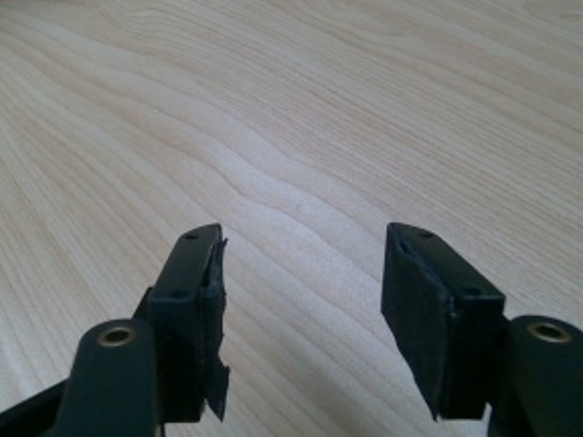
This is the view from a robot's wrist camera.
the spot at 43,168 z-depth ... 19.8cm
the spot at 217,266 z-depth ... 8.9cm
the spot at 53,348 z-depth ... 14.9cm
the spot at 207,160 z-depth ... 19.5cm
the spot at 302,205 z-depth ... 17.9cm
the spot at 395,94 z-depth ... 21.2cm
viewer distance to the spot at 185,401 ... 7.1cm
